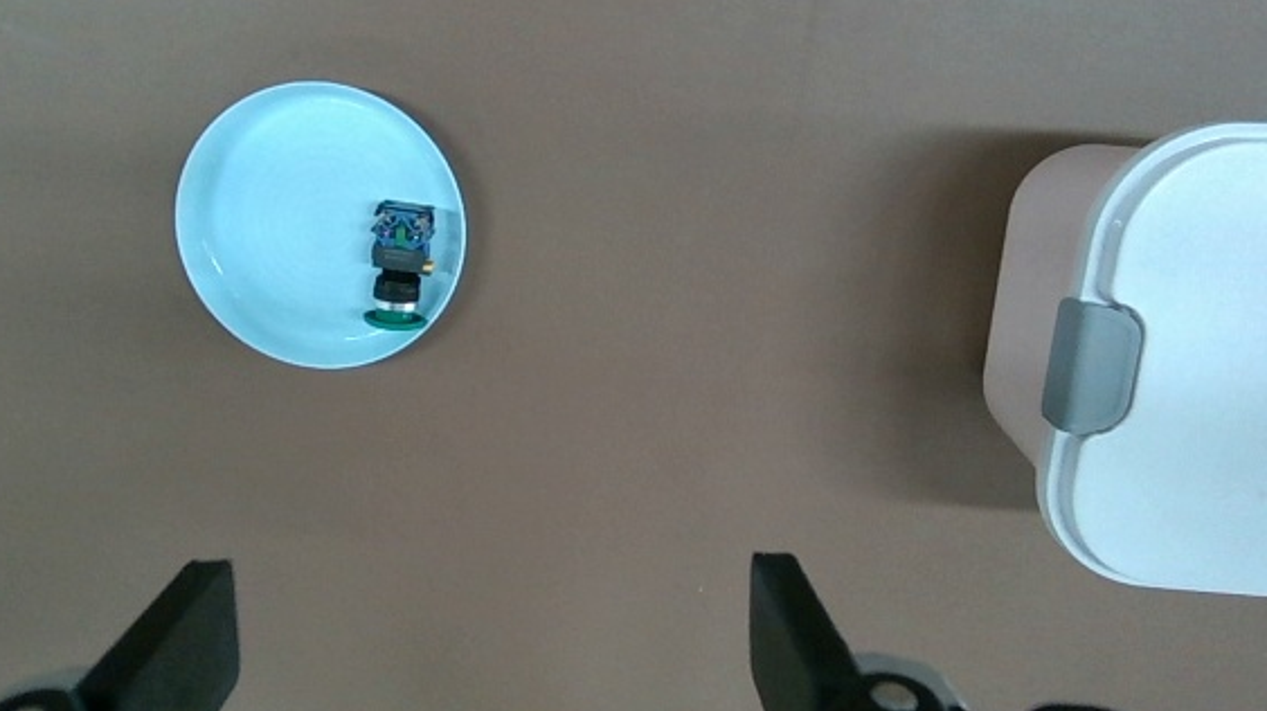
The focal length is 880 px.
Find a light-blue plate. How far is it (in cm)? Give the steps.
Pixel: (284, 185)
Opposite edges: (176, 225), (464, 225)
Span in pixels = 464 − 176 = 288 px
Physical span ≈ 18.4 cm
Distance from the camera = focal length × physical span ÷ span in pixels = 880 × 18.4 ÷ 288 = 56.2 cm
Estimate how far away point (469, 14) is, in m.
0.535
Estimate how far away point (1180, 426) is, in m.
0.421
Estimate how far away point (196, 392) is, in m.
0.593
